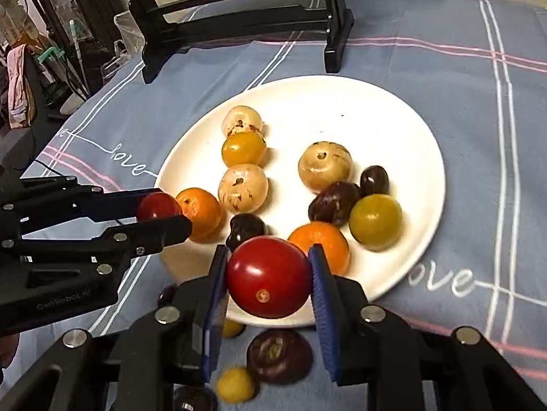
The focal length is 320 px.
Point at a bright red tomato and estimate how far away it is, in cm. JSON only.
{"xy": [268, 276], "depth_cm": 10.0}
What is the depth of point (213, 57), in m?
0.501
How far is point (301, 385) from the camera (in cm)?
18.1
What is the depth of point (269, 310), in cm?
10.0
